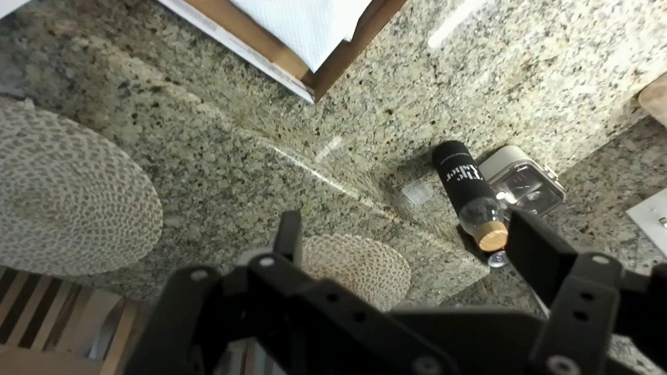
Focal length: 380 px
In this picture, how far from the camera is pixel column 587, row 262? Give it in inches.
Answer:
4.6
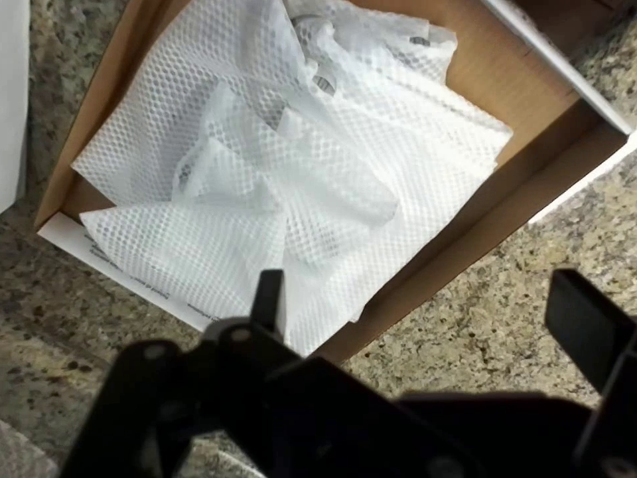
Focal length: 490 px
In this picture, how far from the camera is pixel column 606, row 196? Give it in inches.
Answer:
15.8
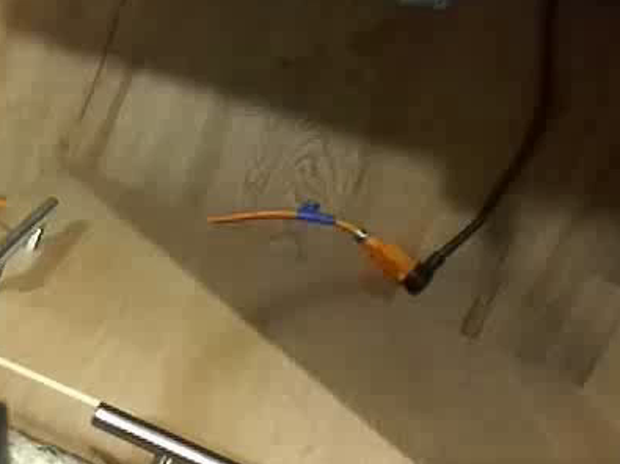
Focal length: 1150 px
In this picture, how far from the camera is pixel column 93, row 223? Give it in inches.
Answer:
38.8
